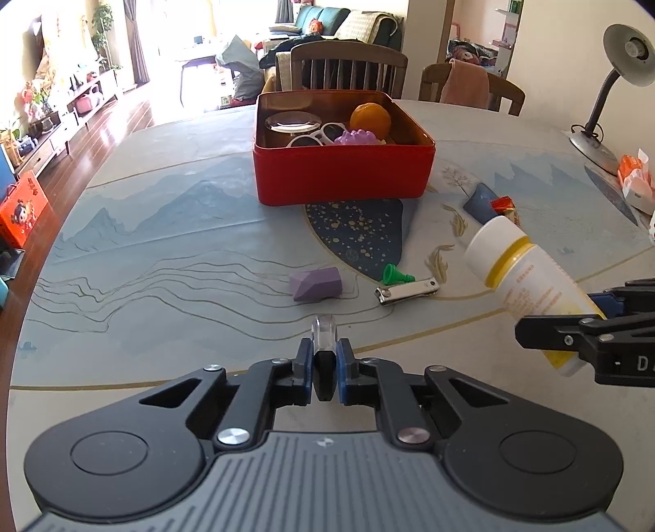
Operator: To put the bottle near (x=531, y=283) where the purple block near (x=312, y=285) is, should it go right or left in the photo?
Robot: left
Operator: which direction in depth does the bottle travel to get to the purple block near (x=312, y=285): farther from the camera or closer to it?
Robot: farther
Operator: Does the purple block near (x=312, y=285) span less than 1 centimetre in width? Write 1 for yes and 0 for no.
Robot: 0
